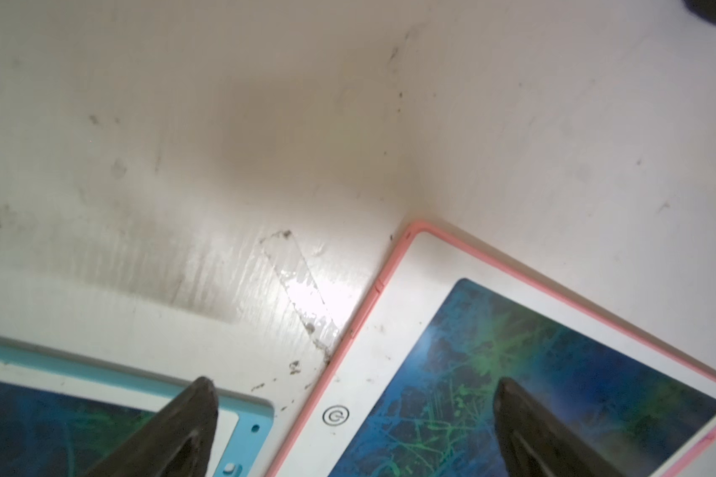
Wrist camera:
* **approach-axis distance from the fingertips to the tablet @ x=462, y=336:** 3.7 cm
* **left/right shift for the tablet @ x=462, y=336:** 5.1 cm to the right
